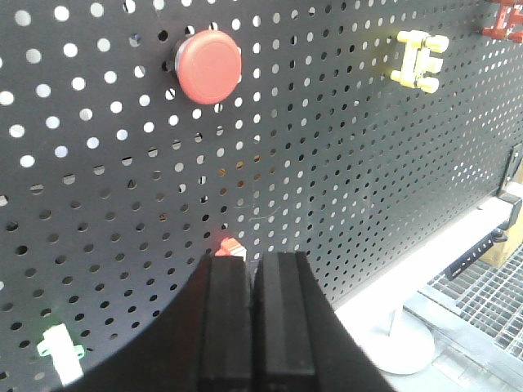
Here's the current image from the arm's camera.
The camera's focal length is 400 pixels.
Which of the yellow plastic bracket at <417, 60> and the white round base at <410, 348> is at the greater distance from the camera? white round base
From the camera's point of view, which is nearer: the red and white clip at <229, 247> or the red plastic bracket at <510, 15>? red and white clip
